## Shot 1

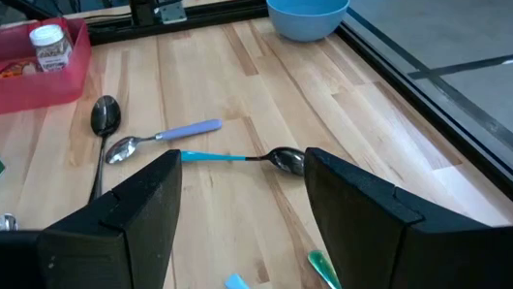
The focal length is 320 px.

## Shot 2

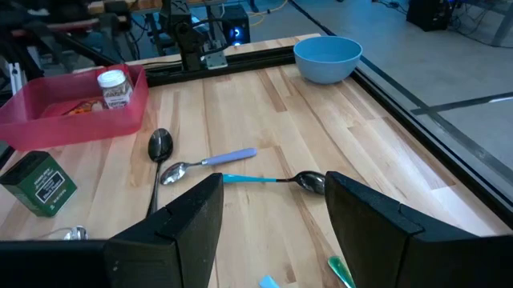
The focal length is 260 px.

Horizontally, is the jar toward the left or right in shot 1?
left
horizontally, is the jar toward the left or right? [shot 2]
left
